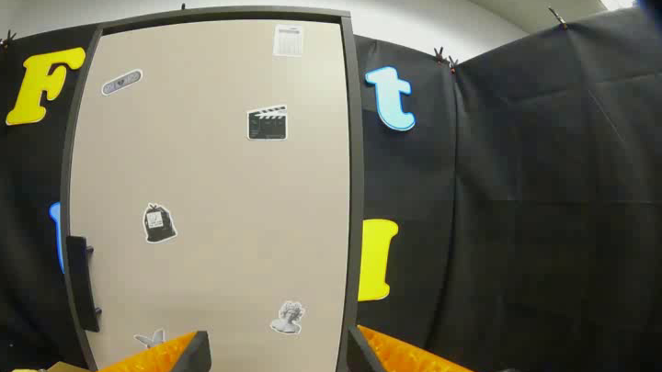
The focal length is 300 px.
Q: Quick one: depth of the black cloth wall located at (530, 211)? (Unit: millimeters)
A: 781 millimeters
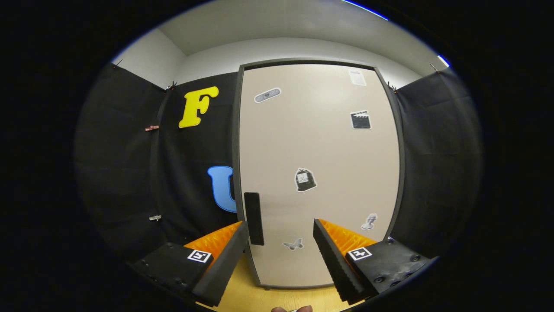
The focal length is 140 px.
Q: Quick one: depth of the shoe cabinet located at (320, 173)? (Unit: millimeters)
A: 279 millimeters
